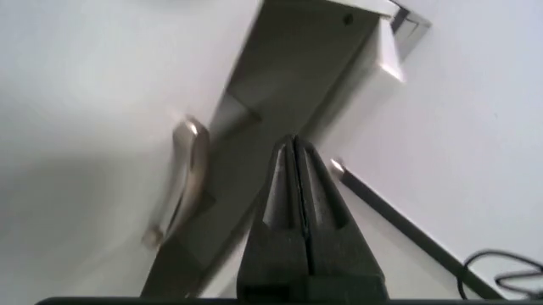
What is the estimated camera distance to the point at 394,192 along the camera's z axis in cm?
100.1

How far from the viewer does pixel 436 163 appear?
990mm

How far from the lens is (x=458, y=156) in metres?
0.93

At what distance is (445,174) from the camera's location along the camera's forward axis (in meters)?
0.97
